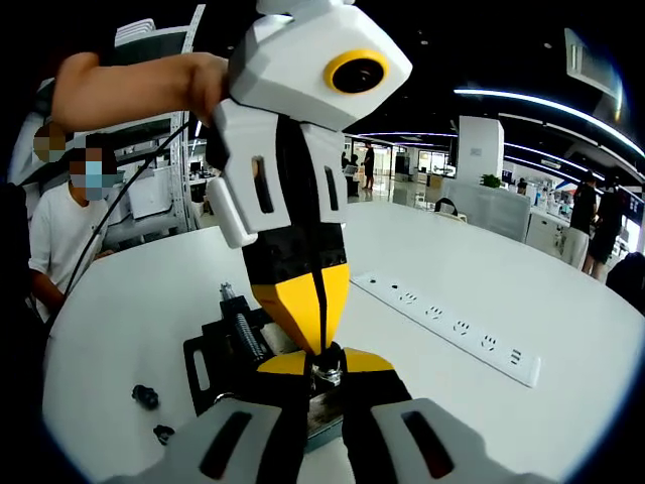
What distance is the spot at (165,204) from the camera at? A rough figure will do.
I'd say 93 cm.
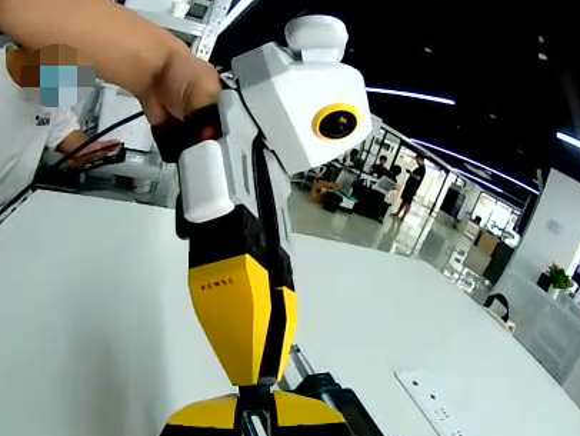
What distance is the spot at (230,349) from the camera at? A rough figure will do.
I'd say 11 cm.
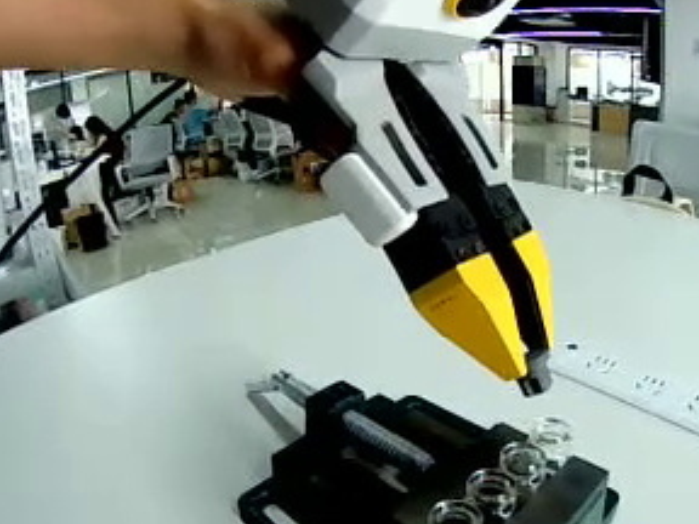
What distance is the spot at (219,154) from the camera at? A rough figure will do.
I'd say 544 cm.
